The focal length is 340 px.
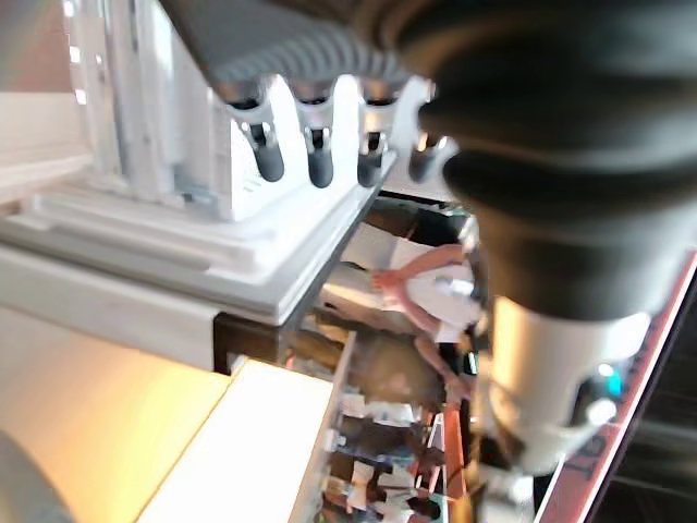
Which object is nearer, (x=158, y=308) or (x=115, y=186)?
(x=158, y=308)

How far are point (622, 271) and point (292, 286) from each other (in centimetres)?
16.7

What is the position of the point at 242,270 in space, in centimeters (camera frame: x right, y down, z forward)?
(-7.2, -0.6, 21.5)

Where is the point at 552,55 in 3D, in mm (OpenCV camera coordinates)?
(27, -31, 47)

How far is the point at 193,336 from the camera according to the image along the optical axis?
194 mm

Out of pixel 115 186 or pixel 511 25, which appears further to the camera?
pixel 115 186

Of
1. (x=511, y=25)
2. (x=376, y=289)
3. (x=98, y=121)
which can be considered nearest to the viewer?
(x=511, y=25)

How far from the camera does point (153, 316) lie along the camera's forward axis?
0.20 metres

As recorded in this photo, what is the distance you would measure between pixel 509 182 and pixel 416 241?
113.8 centimetres

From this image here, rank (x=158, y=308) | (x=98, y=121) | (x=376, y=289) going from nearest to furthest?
1. (x=158, y=308)
2. (x=98, y=121)
3. (x=376, y=289)

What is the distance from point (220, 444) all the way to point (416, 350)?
2.549 ft

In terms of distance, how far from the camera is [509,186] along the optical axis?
0.06 m

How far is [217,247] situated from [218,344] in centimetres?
6.6

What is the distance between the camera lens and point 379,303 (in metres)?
1.17

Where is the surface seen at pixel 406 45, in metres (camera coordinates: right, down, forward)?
(0.009, -0.042, 0.060)

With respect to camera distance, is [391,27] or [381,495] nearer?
[391,27]

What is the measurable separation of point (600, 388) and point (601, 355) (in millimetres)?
29

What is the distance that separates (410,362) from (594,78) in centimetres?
134.0

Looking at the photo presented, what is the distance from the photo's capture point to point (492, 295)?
0.09 metres

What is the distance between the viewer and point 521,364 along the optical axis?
95 millimetres

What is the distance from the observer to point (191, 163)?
24.4 centimetres

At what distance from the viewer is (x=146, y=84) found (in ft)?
0.73

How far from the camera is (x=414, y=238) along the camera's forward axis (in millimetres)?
1205
